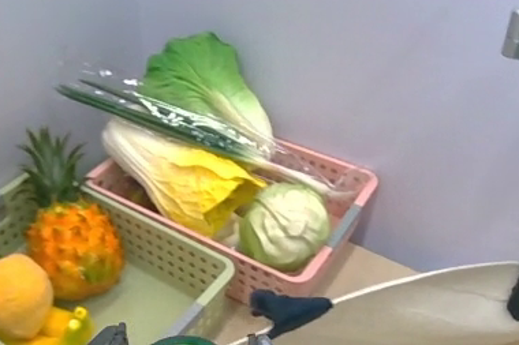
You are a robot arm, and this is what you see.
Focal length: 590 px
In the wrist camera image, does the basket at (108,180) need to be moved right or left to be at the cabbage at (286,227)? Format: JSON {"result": "right"}
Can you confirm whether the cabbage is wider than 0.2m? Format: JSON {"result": false}
